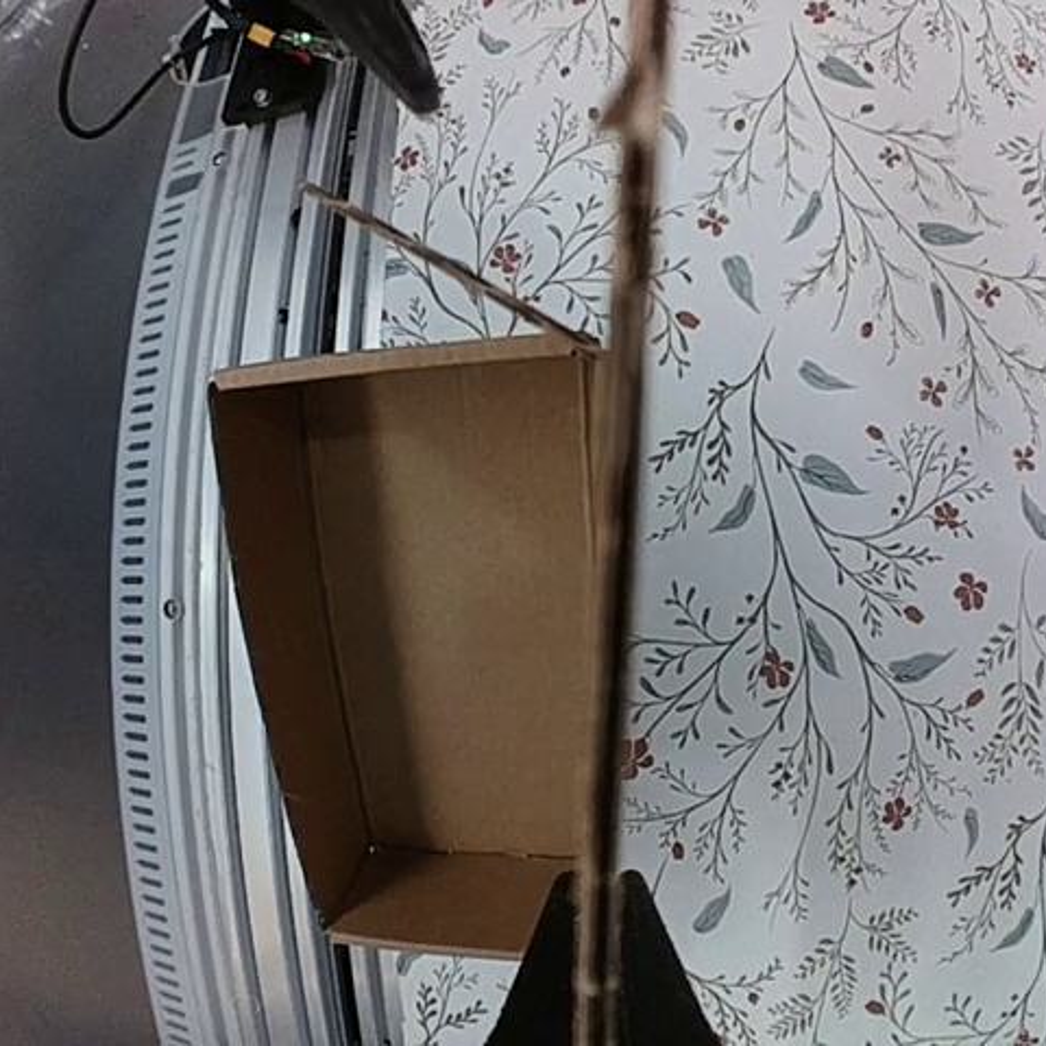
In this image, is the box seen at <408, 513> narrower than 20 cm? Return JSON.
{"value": true}
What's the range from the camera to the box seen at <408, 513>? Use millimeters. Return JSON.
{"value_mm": 216}
